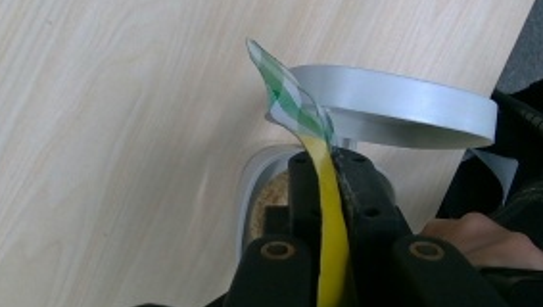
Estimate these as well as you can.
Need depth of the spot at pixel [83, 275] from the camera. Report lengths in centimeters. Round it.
28 centimeters.
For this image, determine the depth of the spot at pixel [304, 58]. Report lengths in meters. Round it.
0.29 meters.
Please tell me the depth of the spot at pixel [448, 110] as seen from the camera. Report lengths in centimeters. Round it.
11 centimeters.
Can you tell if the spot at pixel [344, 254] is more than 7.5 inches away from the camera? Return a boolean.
False
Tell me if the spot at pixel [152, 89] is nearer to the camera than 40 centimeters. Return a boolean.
True
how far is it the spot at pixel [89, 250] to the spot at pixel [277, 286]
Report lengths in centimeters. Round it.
25 centimeters.
